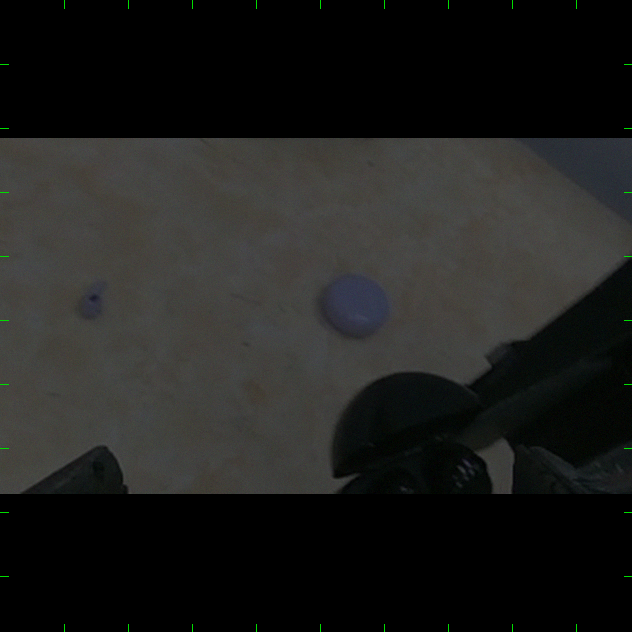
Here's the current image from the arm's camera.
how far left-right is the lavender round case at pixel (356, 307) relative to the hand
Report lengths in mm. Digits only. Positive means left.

-27

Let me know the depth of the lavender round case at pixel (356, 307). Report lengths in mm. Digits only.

535

